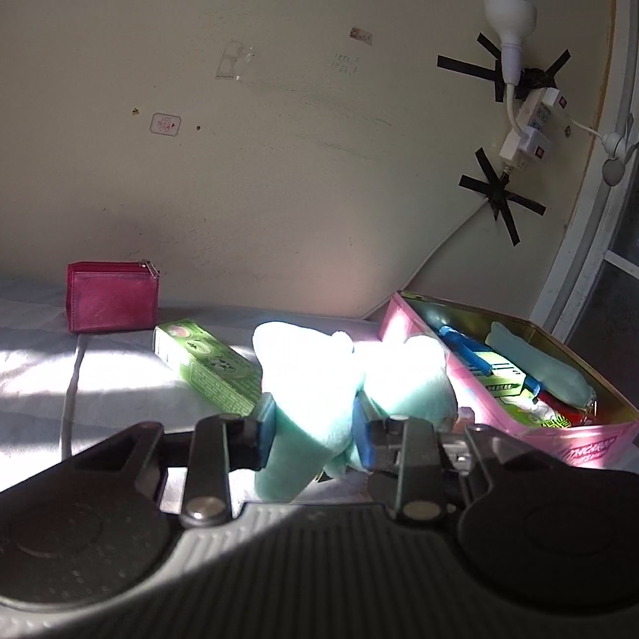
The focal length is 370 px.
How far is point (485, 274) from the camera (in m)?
0.606
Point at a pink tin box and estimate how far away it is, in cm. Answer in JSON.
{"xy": [584, 437], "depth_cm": 27.3}
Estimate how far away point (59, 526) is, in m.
0.046
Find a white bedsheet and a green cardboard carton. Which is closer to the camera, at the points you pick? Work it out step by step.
White bedsheet: at (4, 393), depth ≈ 21.2 cm
Green cardboard carton: at (207, 366), depth ≈ 29.1 cm
Compare the depths: 21.2 < 29.1
Closer: white bedsheet
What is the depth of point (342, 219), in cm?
47.7
